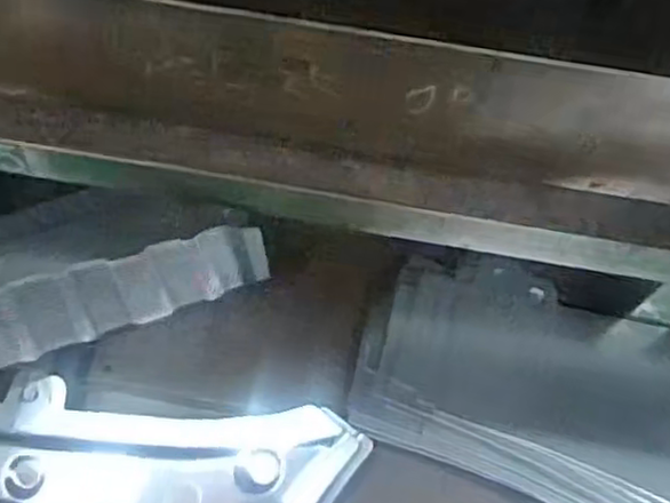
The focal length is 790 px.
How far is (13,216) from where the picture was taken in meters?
0.637

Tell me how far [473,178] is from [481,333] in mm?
157

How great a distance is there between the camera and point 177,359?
0.641m

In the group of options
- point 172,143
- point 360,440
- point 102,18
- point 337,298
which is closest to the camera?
point 102,18

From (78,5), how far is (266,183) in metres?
0.164

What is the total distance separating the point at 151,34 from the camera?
0.464m

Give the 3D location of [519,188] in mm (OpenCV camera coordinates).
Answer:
(120, -41, 523)

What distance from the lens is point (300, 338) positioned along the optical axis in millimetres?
665

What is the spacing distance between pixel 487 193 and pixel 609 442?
22.7 centimetres

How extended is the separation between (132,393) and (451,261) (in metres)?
0.278

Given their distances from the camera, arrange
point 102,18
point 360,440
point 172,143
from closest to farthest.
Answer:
1. point 102,18
2. point 172,143
3. point 360,440

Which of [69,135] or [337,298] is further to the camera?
[337,298]

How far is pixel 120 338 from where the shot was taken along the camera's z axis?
61.8 centimetres

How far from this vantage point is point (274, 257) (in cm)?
64.8

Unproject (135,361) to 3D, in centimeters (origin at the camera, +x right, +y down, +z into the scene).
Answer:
(-16.2, 8.9, 62.7)

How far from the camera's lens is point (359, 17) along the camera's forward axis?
43.7cm

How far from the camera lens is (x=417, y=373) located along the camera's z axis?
613 mm

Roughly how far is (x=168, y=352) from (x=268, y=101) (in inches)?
10.01

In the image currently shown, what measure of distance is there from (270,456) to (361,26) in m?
0.327

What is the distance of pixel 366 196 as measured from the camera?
0.543 meters

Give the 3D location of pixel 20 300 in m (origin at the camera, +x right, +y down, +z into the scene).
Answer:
(-0.222, 0.034, 0.542)

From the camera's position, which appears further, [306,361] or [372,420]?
[306,361]

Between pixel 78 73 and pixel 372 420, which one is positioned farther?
pixel 372 420
